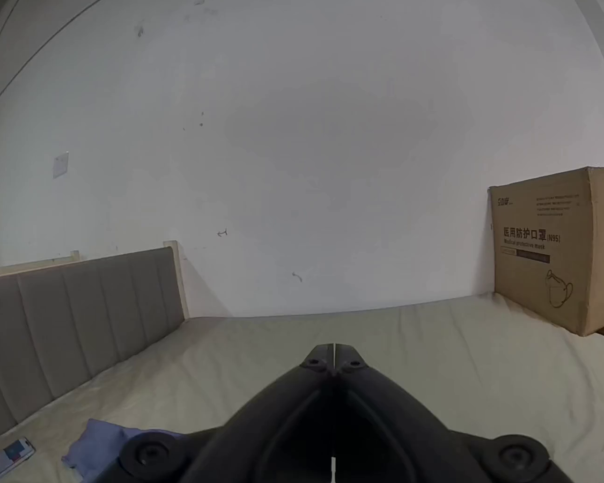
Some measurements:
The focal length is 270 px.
<question>need distance the point at (547, 126) to the point at (557, 139)
In millimetres, please.</question>
<answer>~98 mm</answer>
<question>need distance the point at (379, 335) to the point at (268, 56)
In millimetres, please.</question>
<answer>~1337 mm</answer>
<question>need distance the point at (275, 323) to the point at (294, 303)
In millimetres, please.</question>
<answer>~149 mm</answer>
<question>How far is the point at (547, 126) from where the picture was taken, in millimetres?</question>
<answer>~899 mm</answer>
<question>In this picture, how far from the camera is the point at (268, 56), in millimetres?</question>
<answer>~1114 mm</answer>
<question>Camera distance of the point at (275, 323), in millimetres?</question>
<answer>~1066 mm</answer>
<question>Could you estimate how far the point at (379, 335) is from the camera, in millimetres?</question>
<answer>~823 mm</answer>
